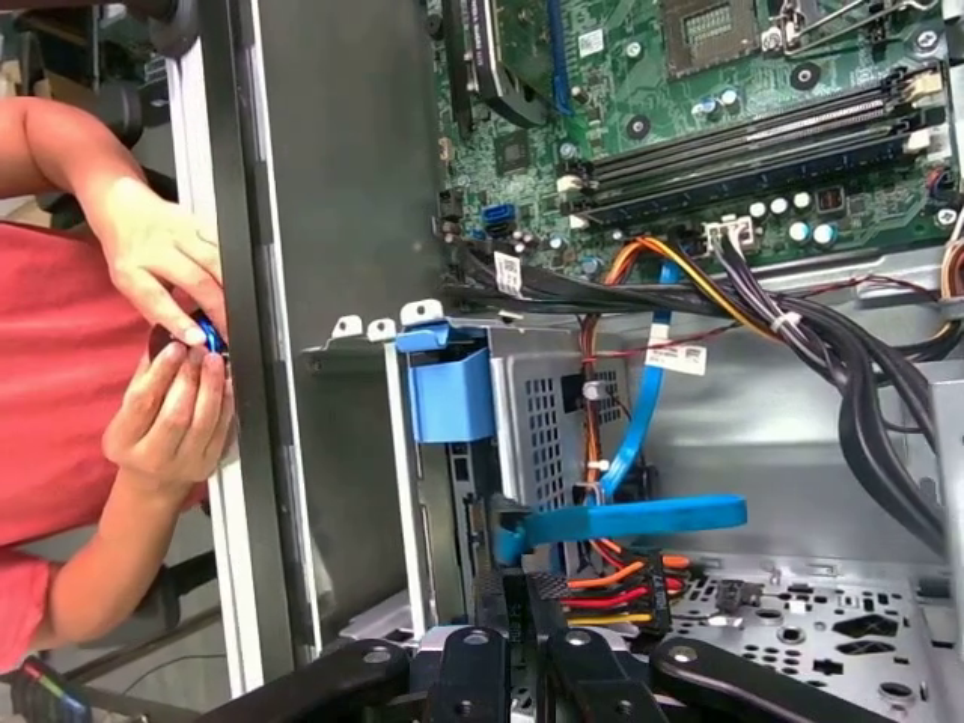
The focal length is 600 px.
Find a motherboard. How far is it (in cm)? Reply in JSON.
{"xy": [780, 124], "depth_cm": 26.4}
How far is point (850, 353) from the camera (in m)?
0.200
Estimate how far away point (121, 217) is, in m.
0.487
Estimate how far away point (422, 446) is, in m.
0.210
